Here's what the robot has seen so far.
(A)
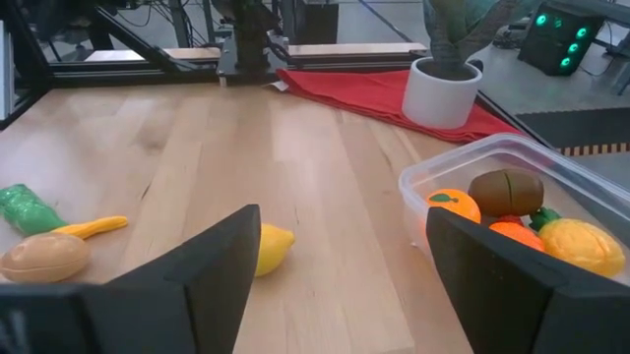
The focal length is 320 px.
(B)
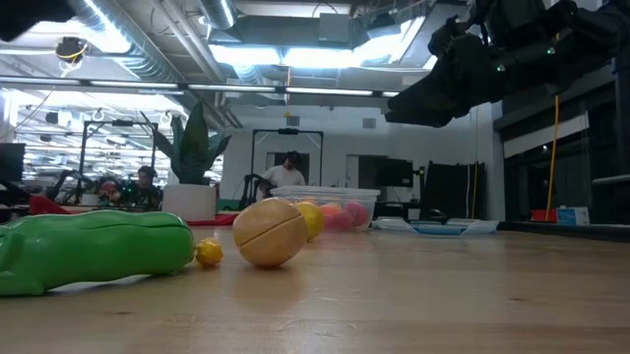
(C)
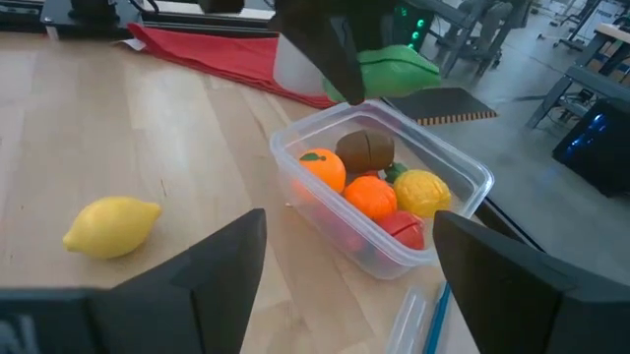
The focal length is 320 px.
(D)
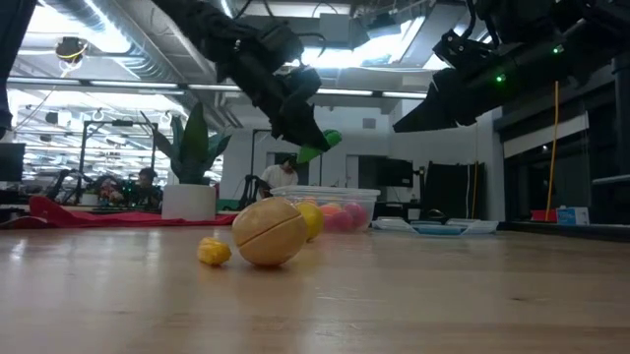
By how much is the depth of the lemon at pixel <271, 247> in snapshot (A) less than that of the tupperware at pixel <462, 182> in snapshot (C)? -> 7.5cm.
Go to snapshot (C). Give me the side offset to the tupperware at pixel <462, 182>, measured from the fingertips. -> 14.7cm to the right.
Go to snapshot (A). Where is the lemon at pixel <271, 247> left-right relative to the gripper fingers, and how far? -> 4.6cm to the left.
